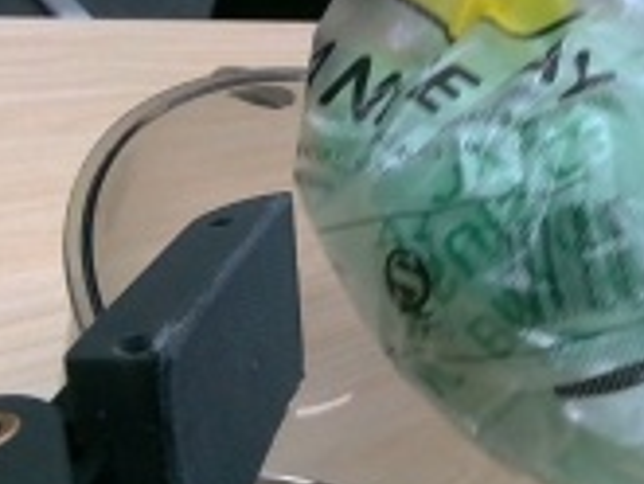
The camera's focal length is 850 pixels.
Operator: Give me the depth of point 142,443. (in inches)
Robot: The photo places point 142,443 at a depth of 2.9 in.
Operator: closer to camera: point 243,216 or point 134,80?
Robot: From the camera's viewpoint, the closer of point 243,216 and point 134,80 is point 243,216.
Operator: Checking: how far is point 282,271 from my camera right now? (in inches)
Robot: In this image, the depth of point 282,271 is roughly 3.8 in.
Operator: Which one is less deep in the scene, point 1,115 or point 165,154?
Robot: Between point 1,115 and point 165,154, the one closer to the camera is point 165,154.
